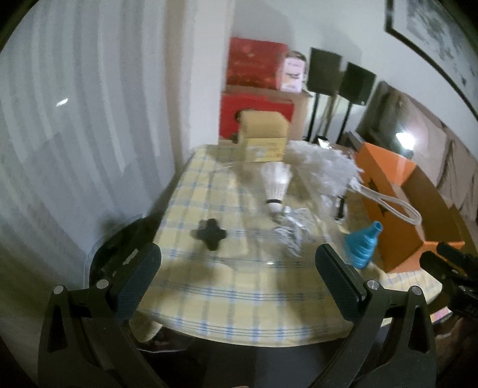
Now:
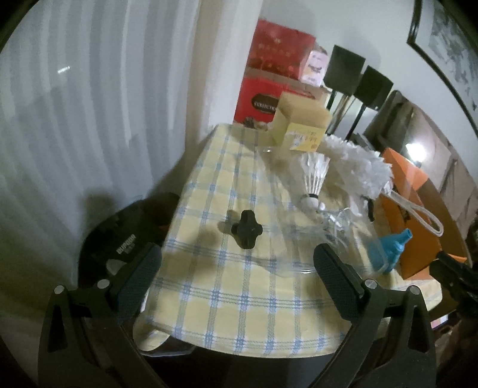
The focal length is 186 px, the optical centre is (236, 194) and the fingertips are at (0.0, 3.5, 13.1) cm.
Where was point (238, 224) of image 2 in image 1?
[204, 231]
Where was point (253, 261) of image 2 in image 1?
[218, 260]
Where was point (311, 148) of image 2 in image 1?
[276, 157]
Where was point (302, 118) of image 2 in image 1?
[260, 132]
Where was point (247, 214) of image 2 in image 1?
[211, 222]
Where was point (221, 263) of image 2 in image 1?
[192, 262]
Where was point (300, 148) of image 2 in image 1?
[265, 159]
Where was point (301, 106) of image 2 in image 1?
[257, 122]
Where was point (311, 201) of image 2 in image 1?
[273, 205]
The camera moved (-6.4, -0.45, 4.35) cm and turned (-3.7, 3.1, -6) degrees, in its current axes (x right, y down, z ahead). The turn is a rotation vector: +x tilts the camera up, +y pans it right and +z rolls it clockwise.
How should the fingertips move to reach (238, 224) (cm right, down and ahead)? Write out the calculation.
In image 1: (204, 231)
Lens distortion: small
With the camera's turn undone = (204, 231) rotated by (3.7, -3.1, 6) degrees = (191, 215)
Parallax in x = 191 - 238 = -47 px
Pixels from centre = 191 - 236 = -45 px
Depth = (focal length × move right - pixels from centre × move ahead) / parallax = (186 × (-6.4) - (-45) × 4.35) / (-47) = (-1190.4 - (-195.75)) / (-47) = -994.65 / (-47) = 21.2 cm
Right of the camera = (x - centre x) × depth / focal length = (238 - 236) × 21.2 / 186 = 0.2 cm
Down from the camera = (y - centre y) × depth / focal length = (224 - 194) × 21.2 / 186 = 3.4 cm
From the fingertips = (right, down, depth) - fingertips = (0.2, 3.4, 21.2) - (0.0, 3.5, 13.1) = (0.2, -0.1, 8.1) cm
Would the fingertips close on that exact spot? no
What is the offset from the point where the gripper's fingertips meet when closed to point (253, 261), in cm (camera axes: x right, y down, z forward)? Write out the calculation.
In image 1: (218, 260)
Lens distortion: small
With the camera's turn undone = (218, 260) rotated by (3.7, -3.1, 6) degrees = (202, 245)
Parallax in x = 202 - 253 = -51 px
Pixels from centre = 202 - 236 = -34 px
Depth = (focal length × move right - pixels from centre × move ahead) / parallax = (186 × (-6.4) - (-34) × 4.35) / (-51) = (-1190.4 - (-147.9)) / (-51) = -1042.5 / (-51) = 20.4 cm
Right of the camera ≈ 2.0 cm
Down from the camera ≈ 7.8 cm
From the fingertips = (right, down, depth) - fingertips = (2.0, 7.8, 20.4) - (0.0, 3.5, 13.1) = (2.0, 4.3, 7.3) cm
Would the fingertips close on that exact spot? no
